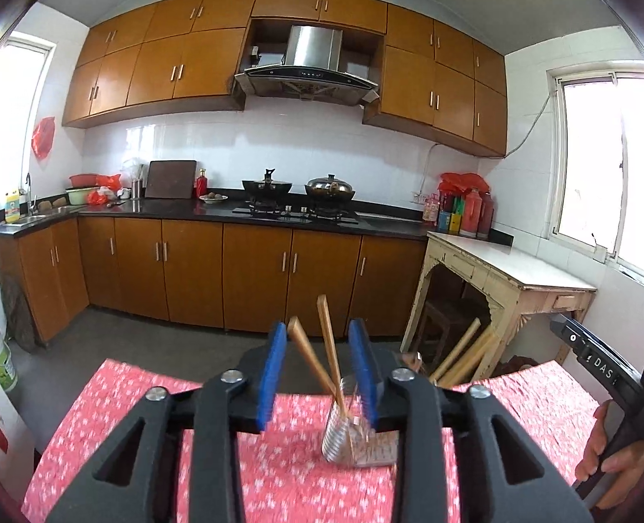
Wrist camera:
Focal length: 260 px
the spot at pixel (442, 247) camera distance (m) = 1.24
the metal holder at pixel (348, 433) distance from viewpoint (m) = 0.27
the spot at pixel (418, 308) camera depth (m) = 1.48
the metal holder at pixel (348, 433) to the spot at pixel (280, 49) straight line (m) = 2.21
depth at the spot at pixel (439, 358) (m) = 1.18
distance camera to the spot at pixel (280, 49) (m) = 1.45
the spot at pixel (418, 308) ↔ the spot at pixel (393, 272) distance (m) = 0.28
